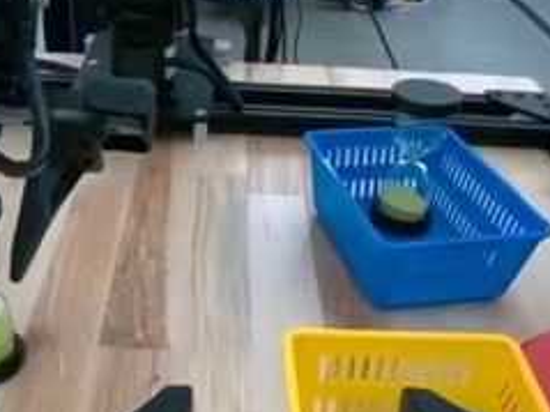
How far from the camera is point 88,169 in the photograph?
1.263 feet

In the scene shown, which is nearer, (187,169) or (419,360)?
(419,360)

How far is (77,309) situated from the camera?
0.442 meters

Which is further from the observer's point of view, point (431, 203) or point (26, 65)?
point (431, 203)

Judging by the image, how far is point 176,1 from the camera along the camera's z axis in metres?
0.610

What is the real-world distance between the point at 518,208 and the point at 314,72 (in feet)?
1.190

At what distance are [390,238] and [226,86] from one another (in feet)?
0.755

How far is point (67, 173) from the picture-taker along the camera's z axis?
36.5 cm

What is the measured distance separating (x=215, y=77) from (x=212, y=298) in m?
0.277

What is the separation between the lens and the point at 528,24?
386.2cm

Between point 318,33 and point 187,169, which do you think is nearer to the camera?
point 187,169

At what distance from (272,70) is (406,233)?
1.015ft

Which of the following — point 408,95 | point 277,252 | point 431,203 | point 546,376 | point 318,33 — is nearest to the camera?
point 546,376

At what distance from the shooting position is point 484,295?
1.586 feet

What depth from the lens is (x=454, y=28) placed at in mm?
3716

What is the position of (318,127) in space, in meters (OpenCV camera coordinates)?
(0.037, -0.068, 0.679)

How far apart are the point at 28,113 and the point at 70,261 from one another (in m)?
0.148

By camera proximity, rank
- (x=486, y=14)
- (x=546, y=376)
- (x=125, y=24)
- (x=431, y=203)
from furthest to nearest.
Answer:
(x=486, y=14), (x=125, y=24), (x=431, y=203), (x=546, y=376)

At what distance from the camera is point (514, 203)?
494 millimetres

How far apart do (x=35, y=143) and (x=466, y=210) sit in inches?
12.59

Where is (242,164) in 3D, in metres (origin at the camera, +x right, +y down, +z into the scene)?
(-0.027, -0.033, 0.623)

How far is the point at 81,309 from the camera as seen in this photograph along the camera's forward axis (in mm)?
442

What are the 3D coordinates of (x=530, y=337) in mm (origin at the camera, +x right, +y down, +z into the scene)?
(154, 80, 457)
